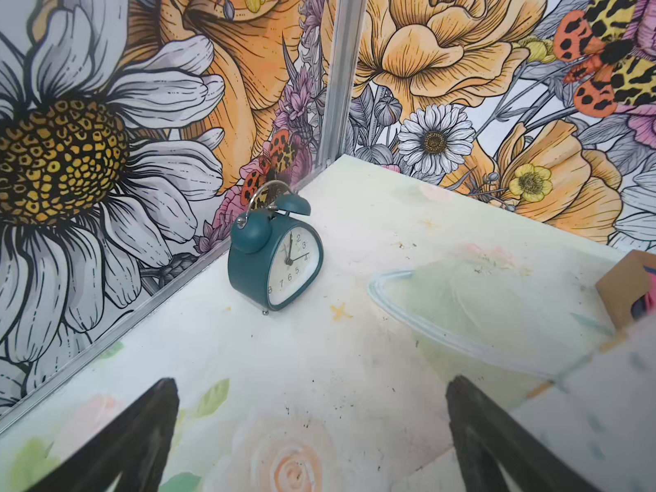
1. How far laterally do the gripper fingers have to travel to be aligned with the dark green alarm clock? Tell me briefly.
3.5cm to the left to line up with the dark green alarm clock.
2. The dark green alarm clock — how far ahead of the fingertips along the approach axis? Tell me briefly.
14.9cm along the approach axis.
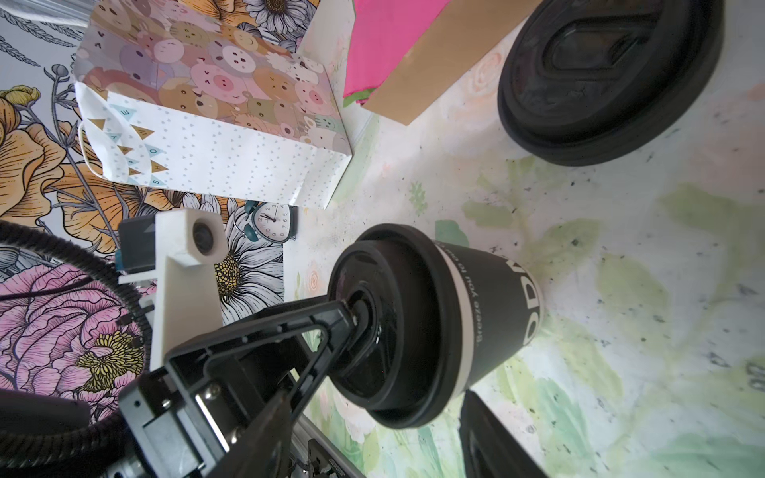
3. How far laterally do the gripper fingers have to travel to be aligned with the black lid at (609,65)? Tell me briefly.
10.7cm to the right to line up with the black lid at (609,65).
4. The black lid at (609,65) — how far ahead of the fingertips along the approach axis? Tell me briefly.
8.5cm along the approach axis.
